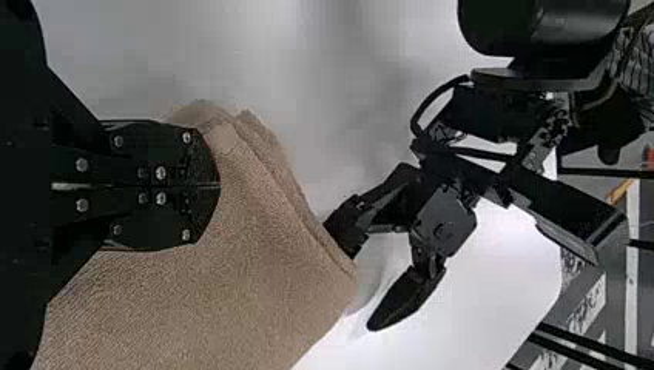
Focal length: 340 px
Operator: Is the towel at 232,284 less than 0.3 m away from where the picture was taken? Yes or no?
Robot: Yes.
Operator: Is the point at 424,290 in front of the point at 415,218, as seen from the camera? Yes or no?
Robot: No.
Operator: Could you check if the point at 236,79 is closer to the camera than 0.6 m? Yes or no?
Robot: Yes.
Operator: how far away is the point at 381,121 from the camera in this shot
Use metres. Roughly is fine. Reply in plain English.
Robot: Roughly 0.35 m from the viewpoint.
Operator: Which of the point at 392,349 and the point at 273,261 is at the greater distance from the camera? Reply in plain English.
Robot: The point at 392,349, I'd say.
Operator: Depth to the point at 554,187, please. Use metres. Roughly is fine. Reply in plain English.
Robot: That's 0.24 m.
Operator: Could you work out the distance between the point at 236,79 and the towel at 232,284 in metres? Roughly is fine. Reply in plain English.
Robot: It's about 0.15 m.
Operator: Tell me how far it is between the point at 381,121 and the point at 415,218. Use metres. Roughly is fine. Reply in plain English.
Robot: Straight line: 0.12 m.
